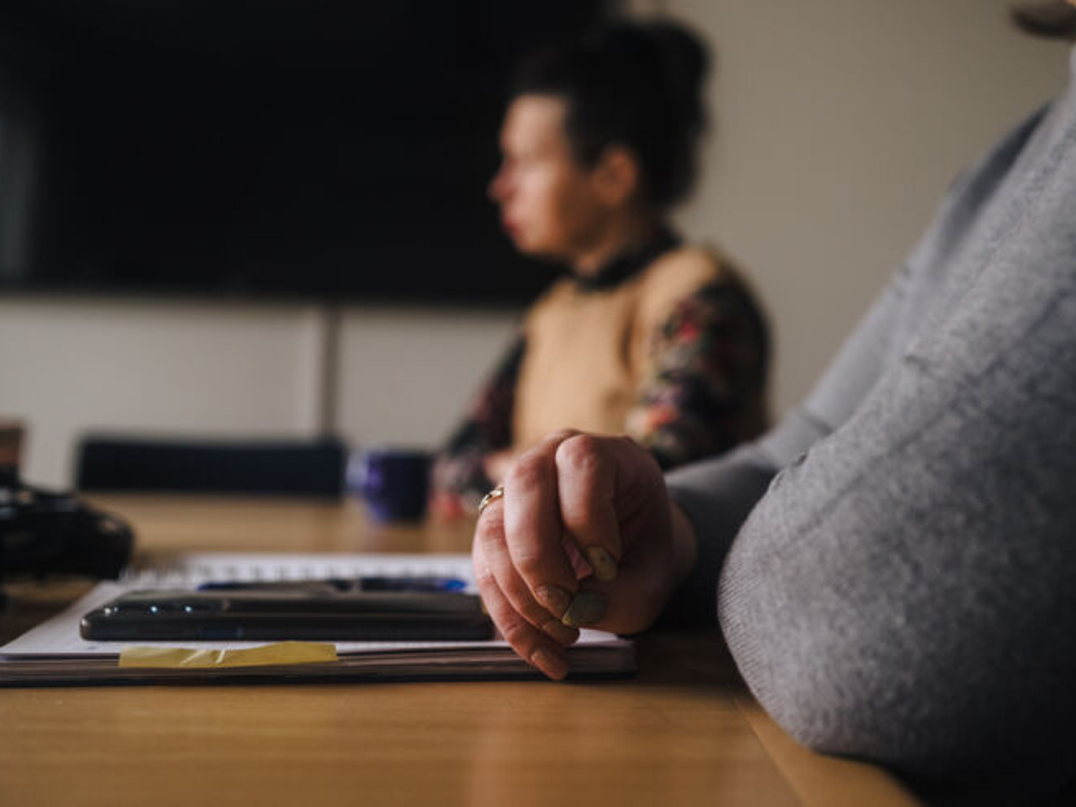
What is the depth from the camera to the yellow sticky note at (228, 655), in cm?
35.9
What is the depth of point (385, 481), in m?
1.06
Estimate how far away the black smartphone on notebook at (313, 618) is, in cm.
39.8
